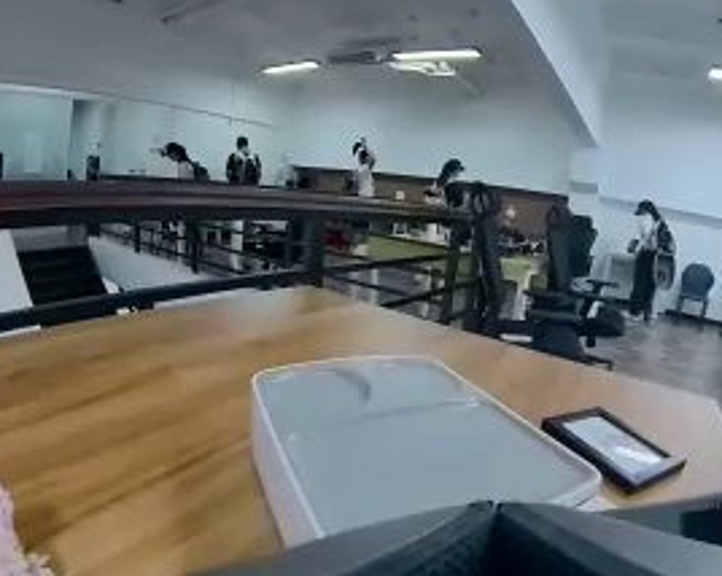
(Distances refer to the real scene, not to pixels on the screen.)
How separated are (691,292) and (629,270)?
87.8 cm

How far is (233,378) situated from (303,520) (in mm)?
378

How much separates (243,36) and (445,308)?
5.217 metres

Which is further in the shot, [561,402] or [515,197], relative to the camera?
[515,197]

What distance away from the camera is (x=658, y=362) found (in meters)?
2.807

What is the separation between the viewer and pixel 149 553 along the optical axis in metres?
0.280

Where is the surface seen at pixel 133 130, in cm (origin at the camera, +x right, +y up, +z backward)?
(-302.6, 201.1, -523.2)

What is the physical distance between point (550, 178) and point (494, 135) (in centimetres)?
101.6

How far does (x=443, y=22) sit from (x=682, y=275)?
4415 millimetres

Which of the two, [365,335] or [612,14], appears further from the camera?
[612,14]

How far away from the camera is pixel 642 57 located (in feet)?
12.830

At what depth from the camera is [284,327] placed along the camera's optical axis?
0.812 m

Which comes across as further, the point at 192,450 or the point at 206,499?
the point at 192,450

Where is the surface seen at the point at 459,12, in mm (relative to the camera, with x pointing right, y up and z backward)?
(928, 3189, -4153)

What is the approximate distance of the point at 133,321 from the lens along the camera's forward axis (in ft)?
2.529

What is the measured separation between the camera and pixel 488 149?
537.4 cm

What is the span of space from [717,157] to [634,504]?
5.676 meters

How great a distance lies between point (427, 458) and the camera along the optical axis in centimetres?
27.9

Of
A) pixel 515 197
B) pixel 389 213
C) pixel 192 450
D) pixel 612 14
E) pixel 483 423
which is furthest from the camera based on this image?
pixel 515 197

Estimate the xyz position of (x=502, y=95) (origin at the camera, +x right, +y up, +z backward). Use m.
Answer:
(1.821, 2.737, -5.191)

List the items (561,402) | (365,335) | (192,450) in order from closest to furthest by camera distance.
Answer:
(192,450) → (561,402) → (365,335)

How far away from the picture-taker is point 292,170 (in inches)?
256.23

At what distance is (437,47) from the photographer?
4891 mm
